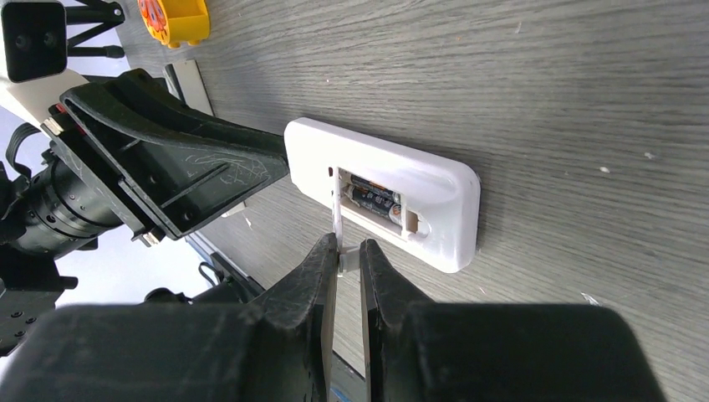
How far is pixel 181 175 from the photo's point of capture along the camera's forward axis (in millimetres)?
224

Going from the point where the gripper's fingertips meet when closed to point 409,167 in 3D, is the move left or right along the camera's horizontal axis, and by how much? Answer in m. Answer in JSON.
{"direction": "right", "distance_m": 0.025}

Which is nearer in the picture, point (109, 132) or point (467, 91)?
point (467, 91)

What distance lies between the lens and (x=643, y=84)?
9.5 cm

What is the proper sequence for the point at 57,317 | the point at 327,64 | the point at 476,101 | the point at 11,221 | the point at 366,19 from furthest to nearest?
the point at 11,221 → the point at 327,64 → the point at 366,19 → the point at 476,101 → the point at 57,317

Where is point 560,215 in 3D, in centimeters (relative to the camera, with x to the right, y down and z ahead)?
(7.2, 0.5, 12.6)

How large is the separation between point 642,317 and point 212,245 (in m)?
0.572

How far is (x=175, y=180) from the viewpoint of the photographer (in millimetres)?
225

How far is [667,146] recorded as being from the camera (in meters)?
0.096

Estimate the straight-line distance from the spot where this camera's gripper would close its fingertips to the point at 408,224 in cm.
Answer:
2.7

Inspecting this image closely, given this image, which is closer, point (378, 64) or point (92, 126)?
point (378, 64)

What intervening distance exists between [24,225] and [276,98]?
0.187 meters

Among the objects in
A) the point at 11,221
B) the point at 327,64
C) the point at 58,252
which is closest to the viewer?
the point at 327,64

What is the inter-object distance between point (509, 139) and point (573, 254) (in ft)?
0.153

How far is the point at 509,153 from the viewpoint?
0.132 meters

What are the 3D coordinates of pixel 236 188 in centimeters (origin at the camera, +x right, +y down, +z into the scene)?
(-7.7, -0.9, 23.3)

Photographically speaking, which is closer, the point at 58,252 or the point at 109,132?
the point at 109,132

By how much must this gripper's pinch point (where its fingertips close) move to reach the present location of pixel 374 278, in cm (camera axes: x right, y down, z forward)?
(0.8, 0.3, -5.4)

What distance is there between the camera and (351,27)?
16.7cm

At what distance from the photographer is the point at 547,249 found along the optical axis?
5.31 inches

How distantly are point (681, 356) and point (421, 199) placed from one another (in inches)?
3.82

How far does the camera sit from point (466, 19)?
0.125 m

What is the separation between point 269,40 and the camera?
225 mm

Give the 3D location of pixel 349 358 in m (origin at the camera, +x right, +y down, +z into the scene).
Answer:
(-0.006, 0.140, 0.325)

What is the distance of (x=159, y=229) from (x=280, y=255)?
146 millimetres

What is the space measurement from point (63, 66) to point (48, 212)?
0.094m

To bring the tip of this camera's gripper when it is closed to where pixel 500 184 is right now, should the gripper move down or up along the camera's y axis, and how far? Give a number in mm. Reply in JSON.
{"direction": "up", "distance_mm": 24}
